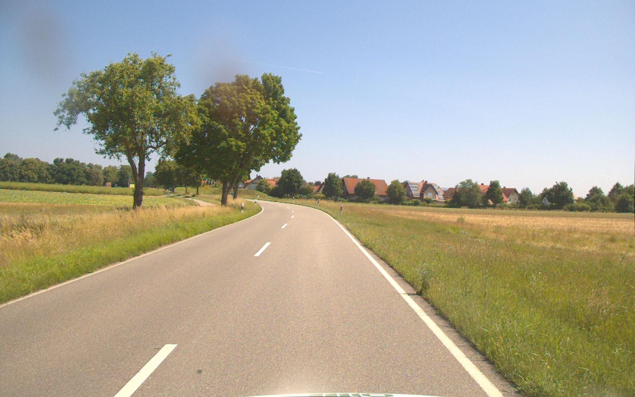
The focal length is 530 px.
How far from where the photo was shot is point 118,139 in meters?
23.1

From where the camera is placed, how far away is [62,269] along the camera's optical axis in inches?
390

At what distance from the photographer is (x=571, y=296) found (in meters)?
7.56

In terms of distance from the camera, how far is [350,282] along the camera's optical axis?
9531 mm

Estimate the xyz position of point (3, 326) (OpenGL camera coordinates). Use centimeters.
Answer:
(-377, -148, -631)

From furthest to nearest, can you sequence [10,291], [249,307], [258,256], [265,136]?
[265,136] > [258,256] > [10,291] > [249,307]

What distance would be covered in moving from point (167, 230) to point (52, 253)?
5.84m

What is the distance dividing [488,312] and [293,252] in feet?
28.4

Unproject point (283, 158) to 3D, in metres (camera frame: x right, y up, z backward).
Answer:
(-3.93, 3.48, -53.24)

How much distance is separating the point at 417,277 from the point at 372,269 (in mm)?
1925

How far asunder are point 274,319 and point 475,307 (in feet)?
8.02

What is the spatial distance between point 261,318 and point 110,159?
1847cm

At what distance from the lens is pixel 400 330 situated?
6.22m

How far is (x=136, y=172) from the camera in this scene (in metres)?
26.9

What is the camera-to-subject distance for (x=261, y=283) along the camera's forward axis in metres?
9.34

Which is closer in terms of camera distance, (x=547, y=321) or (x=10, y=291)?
(x=547, y=321)

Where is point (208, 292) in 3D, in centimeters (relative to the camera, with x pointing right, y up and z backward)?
(-180, -146, -839)

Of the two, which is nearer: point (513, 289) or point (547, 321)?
point (547, 321)

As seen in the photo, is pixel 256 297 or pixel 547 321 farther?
pixel 256 297

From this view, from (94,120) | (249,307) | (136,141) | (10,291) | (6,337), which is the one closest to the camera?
(6,337)

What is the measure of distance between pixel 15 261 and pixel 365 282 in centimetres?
715

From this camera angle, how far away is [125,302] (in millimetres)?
7721

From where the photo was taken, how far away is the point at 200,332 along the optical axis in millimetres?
6020
